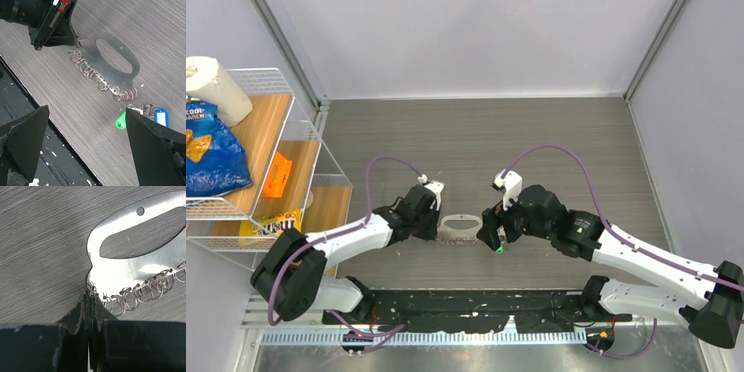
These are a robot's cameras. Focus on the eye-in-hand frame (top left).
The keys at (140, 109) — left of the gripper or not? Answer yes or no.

no

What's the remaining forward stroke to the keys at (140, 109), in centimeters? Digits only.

7.5

